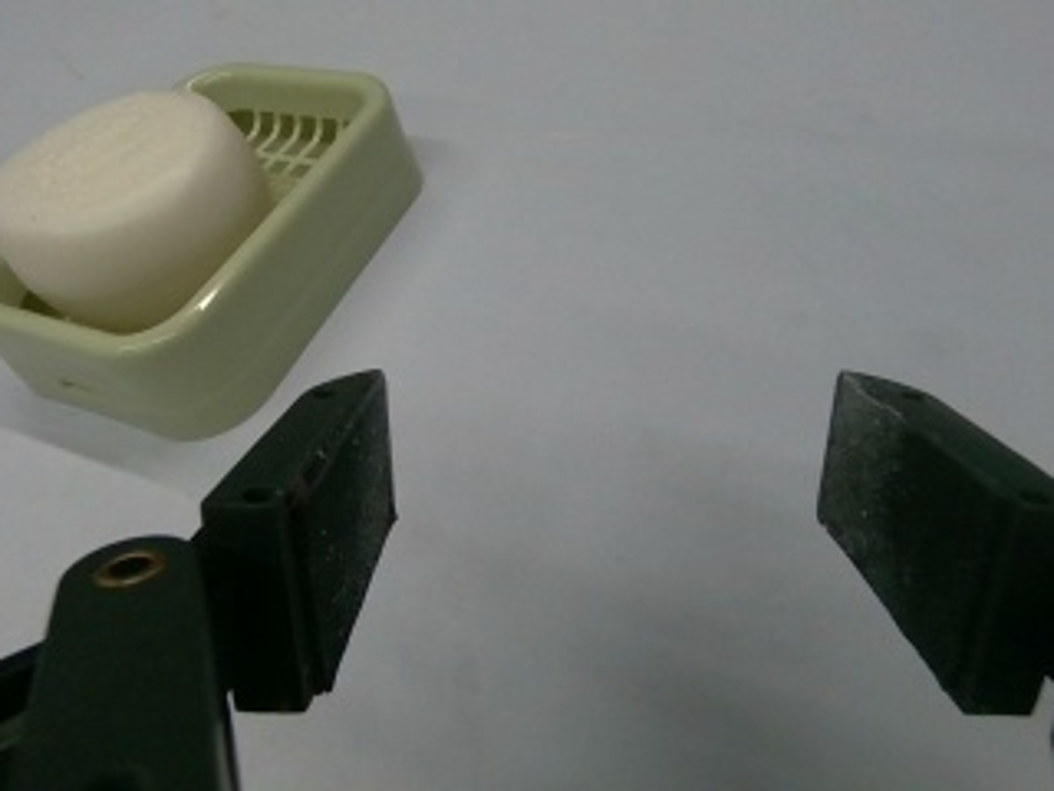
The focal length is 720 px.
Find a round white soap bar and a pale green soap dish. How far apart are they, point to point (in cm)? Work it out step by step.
Round white soap bar: pixel (130, 199), depth ≈ 16.8 cm
Pale green soap dish: pixel (179, 377), depth ≈ 17.1 cm
Gap across the image ≈ 4.3 cm
Depth gap = 17.1 - 16.8 = 0.3 cm
Distance = √(gap across the image² + depth gap²) = √(4.3² + 0.3²) = 4.3 cm
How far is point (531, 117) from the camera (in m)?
0.25
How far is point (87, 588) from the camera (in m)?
0.06
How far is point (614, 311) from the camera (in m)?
0.20
